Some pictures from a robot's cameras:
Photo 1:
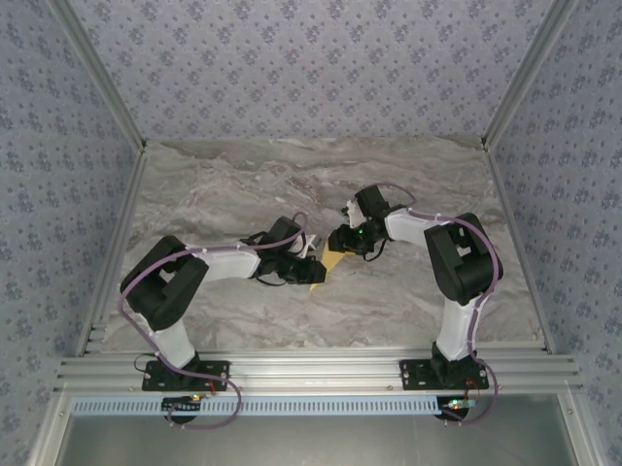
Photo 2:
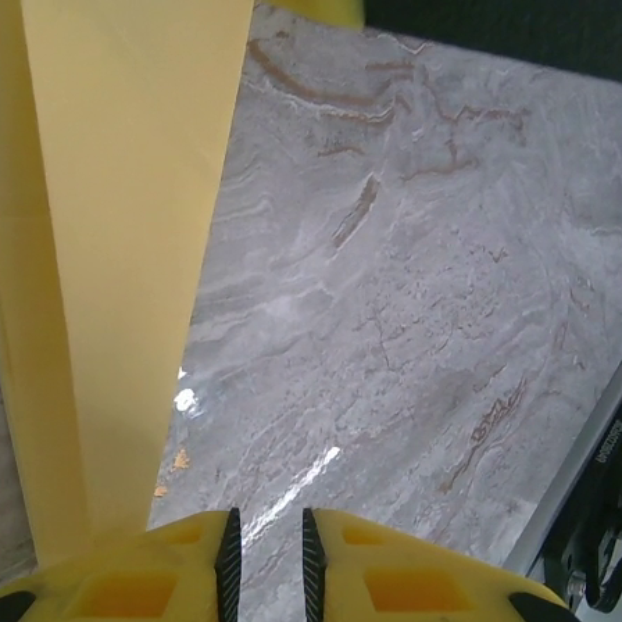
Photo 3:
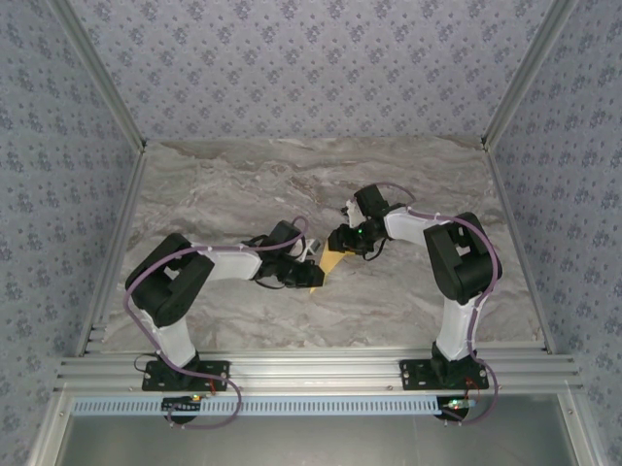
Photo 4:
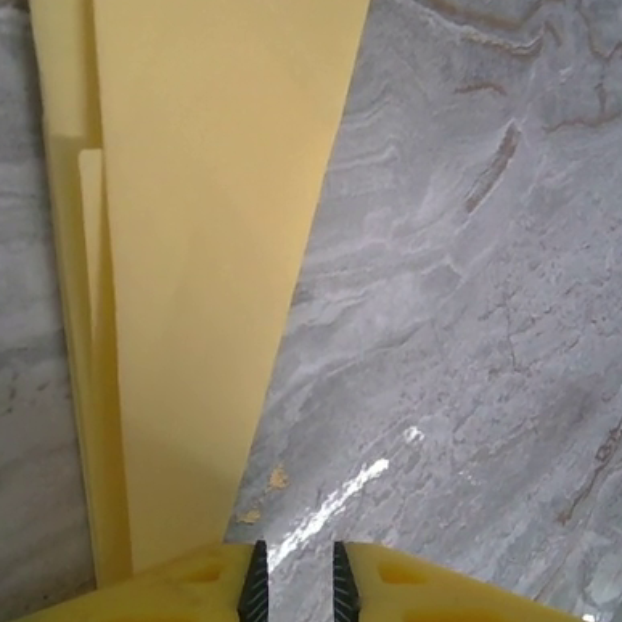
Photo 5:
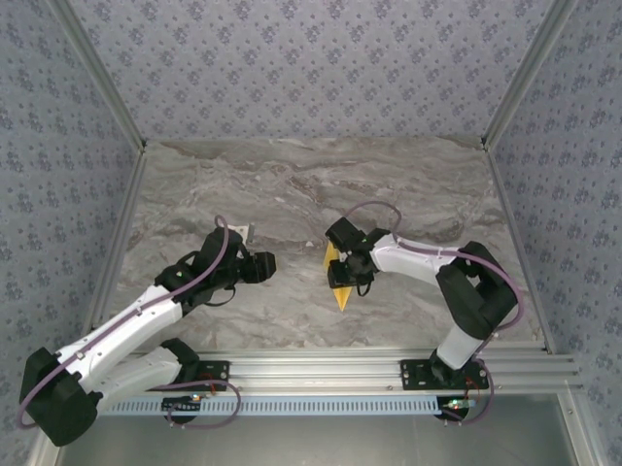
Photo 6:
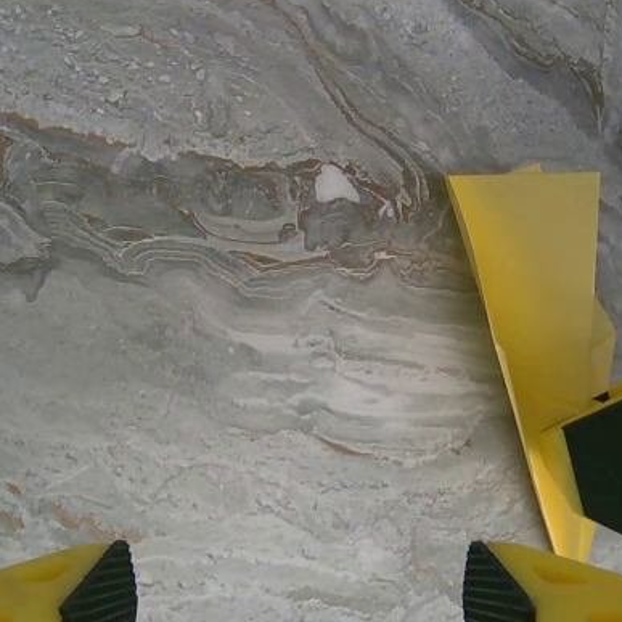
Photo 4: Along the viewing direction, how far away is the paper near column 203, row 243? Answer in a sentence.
Relative to the camera, the paper near column 203, row 243 sits at a depth of 8.0 centimeters.
